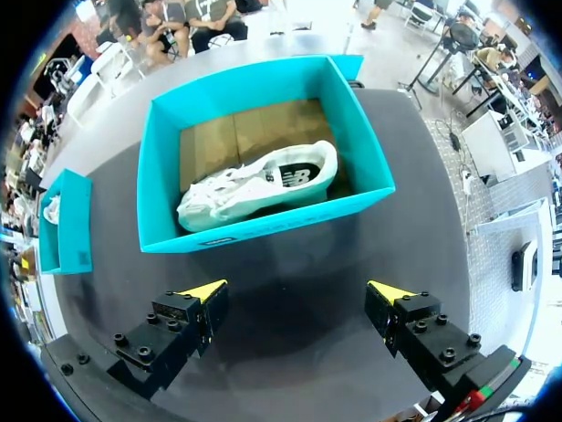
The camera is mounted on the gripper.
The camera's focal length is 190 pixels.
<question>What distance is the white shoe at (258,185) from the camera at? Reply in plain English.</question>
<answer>I'd say 26.5cm.</answer>
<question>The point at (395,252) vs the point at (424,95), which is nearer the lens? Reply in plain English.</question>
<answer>That's the point at (395,252).</answer>
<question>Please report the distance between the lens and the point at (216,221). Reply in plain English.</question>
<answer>About 29.9cm.</answer>
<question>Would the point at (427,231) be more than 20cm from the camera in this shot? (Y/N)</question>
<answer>Y</answer>
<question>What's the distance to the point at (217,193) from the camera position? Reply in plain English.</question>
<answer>The point at (217,193) sits about 27.9cm away.</answer>
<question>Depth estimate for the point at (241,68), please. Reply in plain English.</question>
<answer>It's roughly 28.6cm from the lens.</answer>
